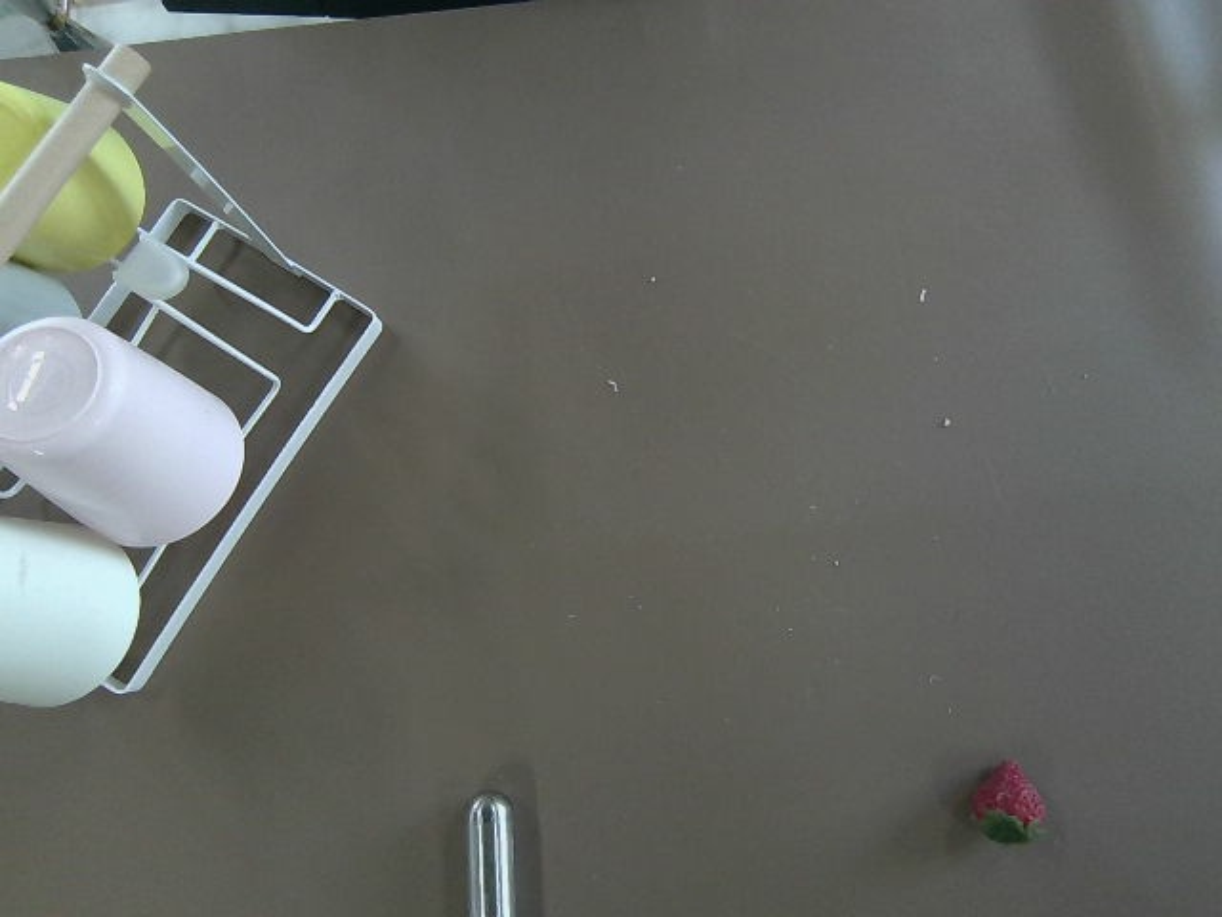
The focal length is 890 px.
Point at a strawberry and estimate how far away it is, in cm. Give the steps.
Position in the image: (1007, 807)
Edges: (982, 827), (1036, 787)
Size in pixels = √((1036 − 982)² + (827 − 787)²) = 67 px
Real size ≈ 3.2 cm
Depth = focal length × real size / size in pixels = 890 × 3.2 / 67 = 42.5 cm
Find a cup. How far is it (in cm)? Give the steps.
Position in the image: (69, 593)
Edges: (69, 524), (69, 700)
Size in pixels = 700 − 524 = 176 px
Real size ≈ 6.9 cm
Depth = focal length × real size / size in pixels = 890 × 6.9 / 176 = 34.9 cm
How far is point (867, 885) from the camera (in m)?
0.430
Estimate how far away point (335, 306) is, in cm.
47.6
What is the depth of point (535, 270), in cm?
48.4
